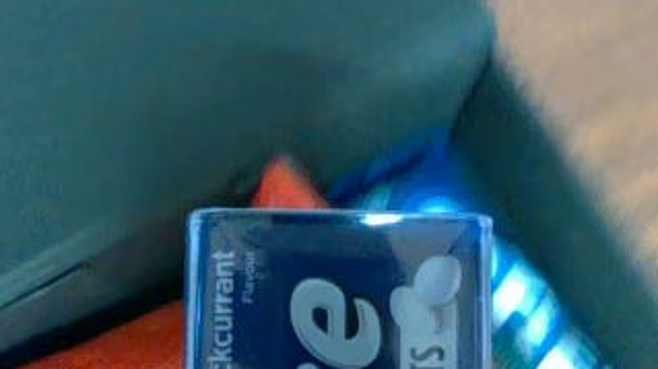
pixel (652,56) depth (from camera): 266 mm.
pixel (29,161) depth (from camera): 164 mm.
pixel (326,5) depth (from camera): 177 mm.
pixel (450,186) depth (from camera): 212 mm.
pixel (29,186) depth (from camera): 162 mm.
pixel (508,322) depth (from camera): 194 mm.
